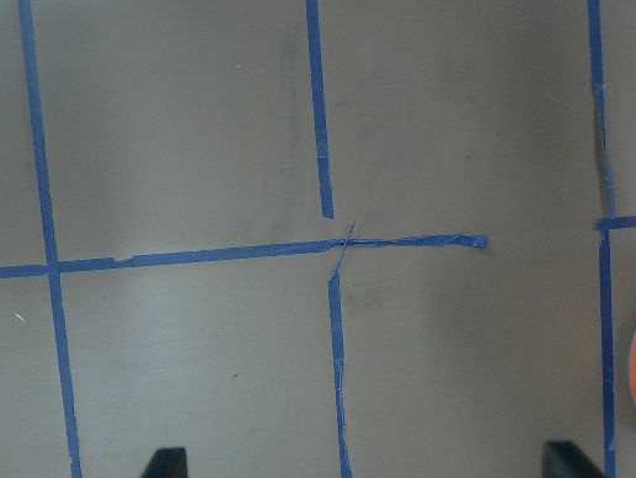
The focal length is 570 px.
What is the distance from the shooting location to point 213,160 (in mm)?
494

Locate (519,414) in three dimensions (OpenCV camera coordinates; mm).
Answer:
(180, 157, 507)

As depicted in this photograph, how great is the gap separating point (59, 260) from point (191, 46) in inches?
8.59

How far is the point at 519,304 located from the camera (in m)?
0.50

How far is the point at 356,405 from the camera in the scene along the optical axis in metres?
0.51

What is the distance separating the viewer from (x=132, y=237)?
499mm

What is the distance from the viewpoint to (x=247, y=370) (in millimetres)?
506

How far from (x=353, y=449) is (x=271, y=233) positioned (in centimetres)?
20.7

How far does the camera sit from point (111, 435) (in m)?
0.51

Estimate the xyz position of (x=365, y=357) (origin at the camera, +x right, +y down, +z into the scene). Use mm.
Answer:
(42, 105, 504)

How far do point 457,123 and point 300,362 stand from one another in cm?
24.8

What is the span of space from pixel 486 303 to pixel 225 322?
23.0 centimetres

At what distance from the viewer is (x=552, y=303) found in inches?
19.68

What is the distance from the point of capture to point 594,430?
507mm

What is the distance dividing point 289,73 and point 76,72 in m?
0.18

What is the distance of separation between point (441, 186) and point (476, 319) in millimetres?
121

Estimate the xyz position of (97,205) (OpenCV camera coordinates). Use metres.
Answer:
(-0.192, -0.029, 0.498)

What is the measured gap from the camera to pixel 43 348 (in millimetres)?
507
